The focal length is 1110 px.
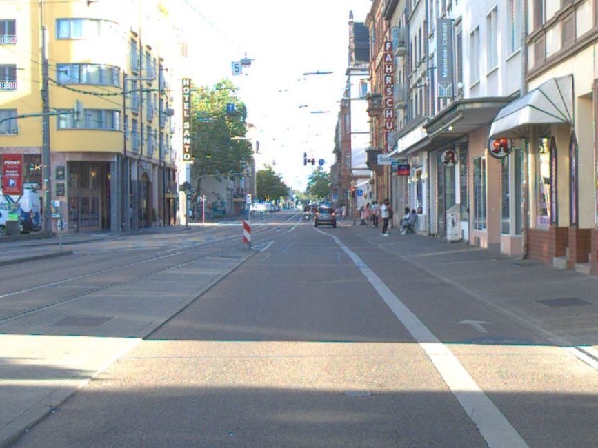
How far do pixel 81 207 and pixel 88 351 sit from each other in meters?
65.1

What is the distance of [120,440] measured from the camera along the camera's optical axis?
23.9 feet

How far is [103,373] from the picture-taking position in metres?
10.2

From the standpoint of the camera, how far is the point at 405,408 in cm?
832

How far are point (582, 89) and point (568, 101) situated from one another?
74 centimetres

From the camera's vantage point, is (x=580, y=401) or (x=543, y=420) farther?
(x=580, y=401)

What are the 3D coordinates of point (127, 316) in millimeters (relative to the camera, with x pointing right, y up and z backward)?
(-2360, -1209, -15481)

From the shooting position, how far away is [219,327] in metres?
14.0

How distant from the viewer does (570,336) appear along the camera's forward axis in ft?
41.1

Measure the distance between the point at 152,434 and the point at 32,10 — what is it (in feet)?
221

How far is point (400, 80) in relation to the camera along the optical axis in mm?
64885

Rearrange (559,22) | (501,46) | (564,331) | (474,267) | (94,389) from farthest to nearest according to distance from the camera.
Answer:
(501,46)
(474,267)
(559,22)
(564,331)
(94,389)

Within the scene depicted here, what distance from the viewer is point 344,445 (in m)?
7.09

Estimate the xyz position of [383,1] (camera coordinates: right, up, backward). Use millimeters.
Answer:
(5897, 14863, -77760)

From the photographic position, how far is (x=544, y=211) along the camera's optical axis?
2616 centimetres

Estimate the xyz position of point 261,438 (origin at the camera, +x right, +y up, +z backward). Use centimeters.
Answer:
(-24, -134, -736)

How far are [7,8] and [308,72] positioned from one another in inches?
892

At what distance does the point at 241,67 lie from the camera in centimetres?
3412

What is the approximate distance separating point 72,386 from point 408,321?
5.99 m

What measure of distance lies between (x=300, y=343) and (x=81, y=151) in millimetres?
60946

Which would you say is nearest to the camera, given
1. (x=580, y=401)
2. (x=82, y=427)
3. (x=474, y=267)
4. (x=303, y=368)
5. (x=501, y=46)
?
(x=82, y=427)

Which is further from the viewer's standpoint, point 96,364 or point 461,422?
point 96,364

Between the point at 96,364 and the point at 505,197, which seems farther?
the point at 505,197
